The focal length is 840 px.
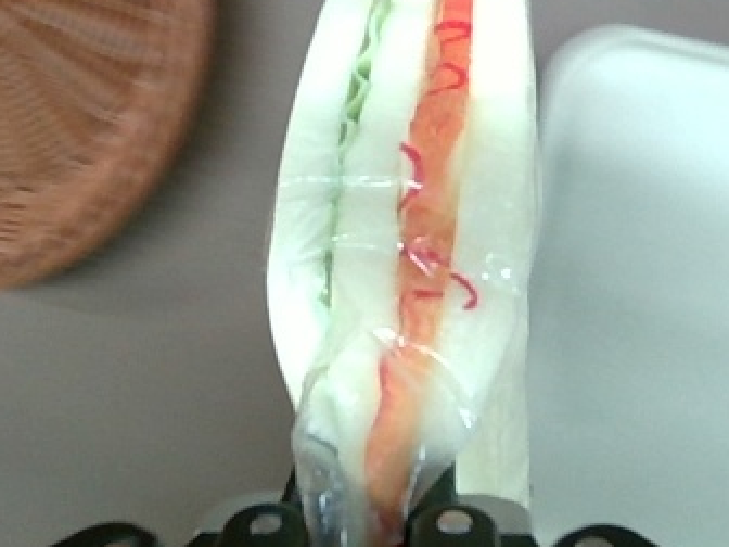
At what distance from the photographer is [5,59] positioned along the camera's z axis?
410 millimetres

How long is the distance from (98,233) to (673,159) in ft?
0.84

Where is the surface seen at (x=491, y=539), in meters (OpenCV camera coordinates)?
(0.017, 0.036, 0.117)

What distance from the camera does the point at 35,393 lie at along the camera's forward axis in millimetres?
485

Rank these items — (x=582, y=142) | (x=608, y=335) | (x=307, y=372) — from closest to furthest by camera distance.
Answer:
(x=307, y=372) → (x=582, y=142) → (x=608, y=335)

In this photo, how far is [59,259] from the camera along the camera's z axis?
38.8 centimetres

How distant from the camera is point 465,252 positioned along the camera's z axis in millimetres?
150

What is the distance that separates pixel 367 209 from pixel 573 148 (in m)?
0.24

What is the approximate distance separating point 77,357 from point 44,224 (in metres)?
0.10

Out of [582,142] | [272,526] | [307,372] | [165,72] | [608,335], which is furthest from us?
[608,335]

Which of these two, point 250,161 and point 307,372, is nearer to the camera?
point 307,372

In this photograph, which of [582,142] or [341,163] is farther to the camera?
[582,142]

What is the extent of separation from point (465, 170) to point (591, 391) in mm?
278

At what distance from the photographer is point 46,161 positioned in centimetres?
41.8

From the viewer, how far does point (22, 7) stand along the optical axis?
1.305 feet

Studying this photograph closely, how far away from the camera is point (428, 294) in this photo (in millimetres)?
147

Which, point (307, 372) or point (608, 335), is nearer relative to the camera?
point (307, 372)

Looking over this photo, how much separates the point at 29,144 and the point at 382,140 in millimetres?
307

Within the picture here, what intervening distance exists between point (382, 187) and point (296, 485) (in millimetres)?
54

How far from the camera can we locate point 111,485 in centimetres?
49.3

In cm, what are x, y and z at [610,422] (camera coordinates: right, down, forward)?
(12.0, 7.2, 40.9)

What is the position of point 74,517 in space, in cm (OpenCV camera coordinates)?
(-16.1, 13.5, 50.6)

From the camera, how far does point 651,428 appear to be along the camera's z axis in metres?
0.41
